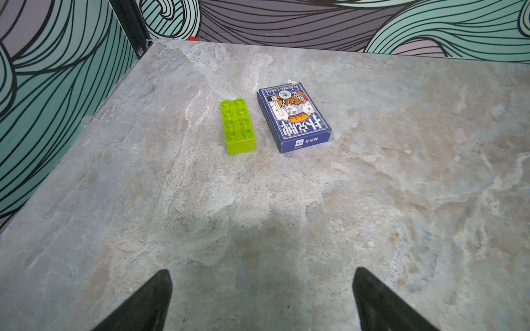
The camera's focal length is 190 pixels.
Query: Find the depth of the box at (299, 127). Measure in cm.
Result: 20.9 centimetres
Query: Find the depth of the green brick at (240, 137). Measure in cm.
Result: 20.0 centimetres
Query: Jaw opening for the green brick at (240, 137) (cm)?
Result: 3.2 centimetres
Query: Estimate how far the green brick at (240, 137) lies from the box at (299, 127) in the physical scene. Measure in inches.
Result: 2.6 inches
